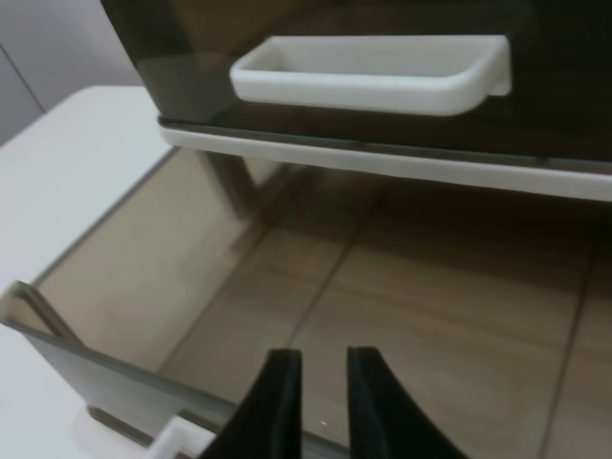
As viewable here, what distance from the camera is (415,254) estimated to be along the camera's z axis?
358 mm

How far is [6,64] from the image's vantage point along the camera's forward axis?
2.561ft

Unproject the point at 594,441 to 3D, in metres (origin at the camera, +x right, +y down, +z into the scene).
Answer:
(0.121, 0.089, 0.248)

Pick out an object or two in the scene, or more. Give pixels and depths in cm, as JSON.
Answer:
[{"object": "drawer", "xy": [430, 316], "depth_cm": 32.0}]

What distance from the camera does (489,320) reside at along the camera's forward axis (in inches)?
12.12

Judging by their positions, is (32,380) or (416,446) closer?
(416,446)

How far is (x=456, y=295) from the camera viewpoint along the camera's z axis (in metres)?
0.326

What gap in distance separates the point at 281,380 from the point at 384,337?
0.225m

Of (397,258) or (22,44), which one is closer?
(397,258)

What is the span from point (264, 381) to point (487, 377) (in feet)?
0.694

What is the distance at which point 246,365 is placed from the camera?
1.082 ft

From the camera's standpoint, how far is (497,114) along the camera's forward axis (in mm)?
229

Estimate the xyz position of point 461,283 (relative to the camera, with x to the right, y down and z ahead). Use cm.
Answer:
(8.7, 3.0, 33.1)

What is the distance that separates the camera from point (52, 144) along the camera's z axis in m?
0.586

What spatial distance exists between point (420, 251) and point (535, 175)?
0.133m

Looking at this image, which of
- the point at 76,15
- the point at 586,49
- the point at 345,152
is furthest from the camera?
the point at 76,15

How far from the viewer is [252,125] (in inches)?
12.26

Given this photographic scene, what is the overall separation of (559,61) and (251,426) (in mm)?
174
